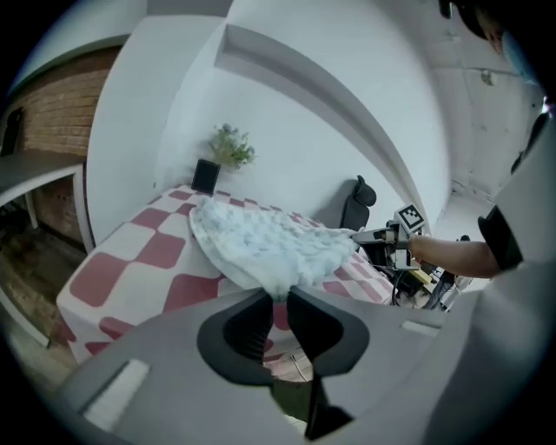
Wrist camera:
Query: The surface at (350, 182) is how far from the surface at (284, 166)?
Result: The distance separating the surface at (284, 166) and the surface at (350, 182) is roughly 526 mm.
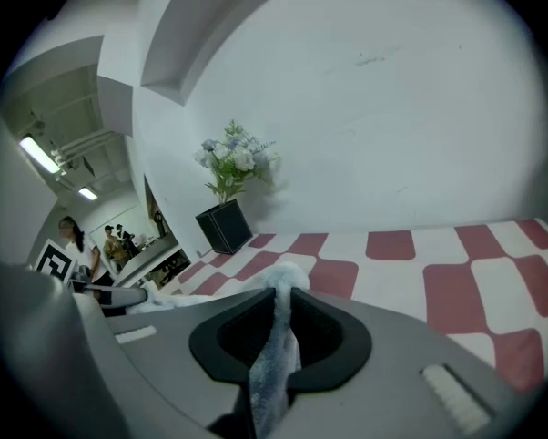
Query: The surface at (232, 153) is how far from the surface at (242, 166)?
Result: The distance separating the surface at (242, 166) and the surface at (232, 153) is roughly 29 mm.
